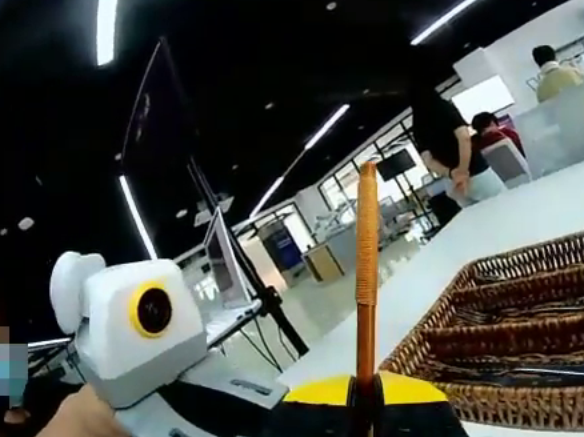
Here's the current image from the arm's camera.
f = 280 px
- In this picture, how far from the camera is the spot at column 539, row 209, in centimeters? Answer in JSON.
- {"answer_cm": 48.9}
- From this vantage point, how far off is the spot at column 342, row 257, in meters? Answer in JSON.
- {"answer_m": 5.124}
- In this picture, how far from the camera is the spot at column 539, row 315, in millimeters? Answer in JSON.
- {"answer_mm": 209}
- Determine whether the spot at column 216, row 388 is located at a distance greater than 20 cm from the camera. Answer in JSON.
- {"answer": false}
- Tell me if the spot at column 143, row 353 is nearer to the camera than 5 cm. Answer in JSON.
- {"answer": false}
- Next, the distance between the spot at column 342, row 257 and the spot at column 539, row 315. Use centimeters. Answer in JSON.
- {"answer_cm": 499.6}
